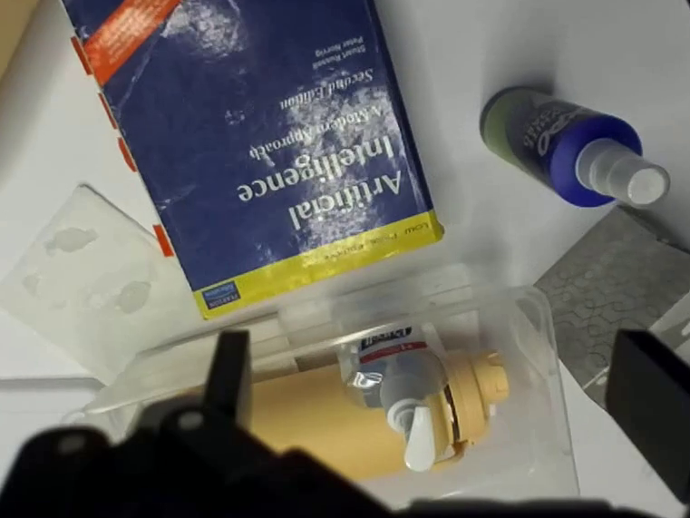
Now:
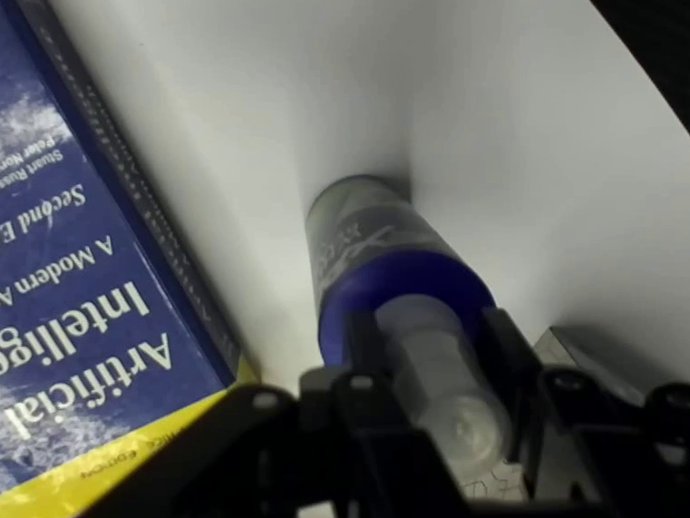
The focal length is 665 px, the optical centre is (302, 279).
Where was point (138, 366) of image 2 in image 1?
[378, 190]
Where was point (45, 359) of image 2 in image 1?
[322, 178]
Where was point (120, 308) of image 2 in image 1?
[376, 151]
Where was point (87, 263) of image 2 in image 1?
[363, 120]
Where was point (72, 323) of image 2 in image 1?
[345, 157]
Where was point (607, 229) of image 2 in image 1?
[666, 146]
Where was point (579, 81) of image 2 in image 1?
[669, 46]
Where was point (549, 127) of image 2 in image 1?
[645, 74]
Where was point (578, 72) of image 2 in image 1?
[669, 40]
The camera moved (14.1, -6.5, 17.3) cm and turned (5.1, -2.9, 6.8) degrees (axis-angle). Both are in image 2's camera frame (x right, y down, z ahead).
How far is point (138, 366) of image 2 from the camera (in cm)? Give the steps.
In image 1: (378, 190)
Lens distortion: small
With the camera's turn undone = (378, 190) rotated by (-5.1, 2.9, -6.8) degrees = (404, 239)
Parallax in x = 404 - 138 = 266 px
Pixels from centre = 404 - 302 = 102 px
Depth = (focal length * move right - pixels from centre * move ahead) / parallax = (665 * 14.1 - 102 * 17.3) / 266 = (9376.5 - 1764.6) / 266 = 7611.9 / 266 = 28.6 cm
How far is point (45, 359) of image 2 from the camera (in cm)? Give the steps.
In image 1: (322, 178)
Lens distortion: small
With the camera's turn undone = (322, 178) rotated by (-5.1, 2.9, -6.8) degrees = (347, 234)
Parallax in x = 347 - 45 = 302 px
Pixels from centre = 347 - 302 = 45 px
Depth = (focal length * move right - pixels from centre * move ahead) / parallax = (665 * 14.1 - 45 * 17.3) / 302 = (9376.5 - 778.5) / 302 = 8598 / 302 = 28.5 cm
